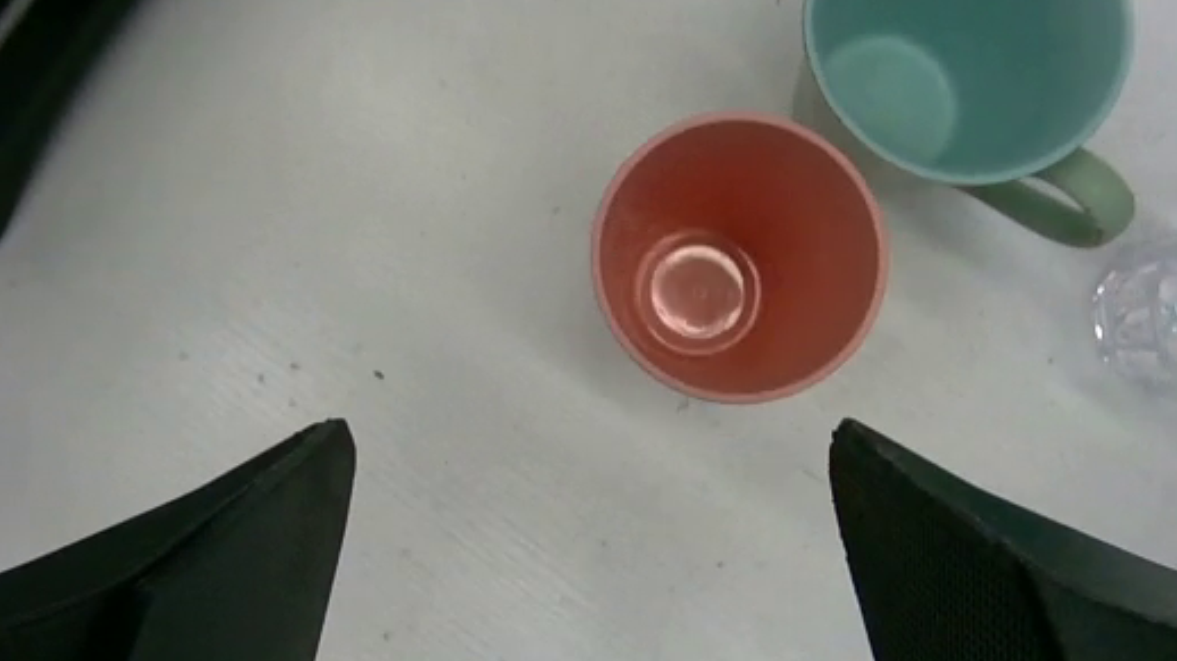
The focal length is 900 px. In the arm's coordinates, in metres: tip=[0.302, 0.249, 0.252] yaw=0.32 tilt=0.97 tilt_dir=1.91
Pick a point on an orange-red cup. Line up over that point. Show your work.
Orange-red cup: pixel (739, 230)
Spot straight below the gripper: (607, 395)
Error right in the picture: about 0.054 m
Error up in the picture: about 0.067 m
Picture right, in the arm's axes = (cos(yaw), sin(yaw)) = (cos(0.32), sin(0.32)) = (0.949, 0.315)
Picture up, in the arm's axes = (-sin(yaw), cos(yaw)) = (-0.315, 0.949)
Move = error right * picture right + error up * picture up = 0.054 * (0.949, 0.315) + 0.067 * (-0.315, 0.949) = (0.030, 0.081) m
New position = tip + move = (0.302, 0.249) + (0.030, 0.081) = (0.332, 0.330) m
Distance to move = sqrt(0.030^2 + 0.081^2) = 0.086 m
Lined up to begin with (within 0.02 m)? 0.086 >= 0.02, so no
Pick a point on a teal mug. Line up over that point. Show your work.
Teal mug: pixel (966, 14)
Spot straight below the gripper: (607, 395)
Error right in the picture: about 0.140 m
Error up in the picture: about 0.146 m
Picture right, in the arm's axes = (cos(yaw), sin(yaw)) = (cos(0.32), sin(0.32)) = (0.949, 0.315)
Picture up, in the arm's axes = (-sin(yaw), cos(yaw)) = (-0.315, 0.949)
Move = error right * picture right + error up * picture up = 0.140 * (0.949, 0.315) + 0.146 * (-0.315, 0.949) = (0.087, 0.183) m
New position = tip + move = (0.302, 0.249) + (0.087, 0.183) = (0.389, 0.432) m
Distance to move = sqrt(0.087^2 + 0.183^2) = 0.203 m
Lined up to begin with (within 0.02 m)? 0.203 >= 0.02, so no
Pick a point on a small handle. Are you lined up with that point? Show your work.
Small handle: pixel (1098, 210)
Spot straight below the gripper: (607, 395)
Error right in the picture: about 0.164 m
Error up in the picture: about 0.062 m
Picture right, in the arm's axes = (cos(yaw), sin(yaw)) = (cos(0.32), sin(0.32)) = (0.949, 0.315)
Picture up, in the arm's axes = (-sin(yaw), cos(yaw)) = (-0.315, 0.949)
Move = error right * picture right + error up * picture up = 0.164 * (0.949, 0.315) + 0.062 * (-0.315, 0.949) = (0.136, 0.110) m
New position = tip + move = (0.302, 0.249) + (0.136, 0.110) = (0.438, 0.359) m
Distance to move = sqrt(0.136^2 + 0.110^2) = 0.175 m
Lined up (within 0.02 m)? 0.175 >= 0.02, so no
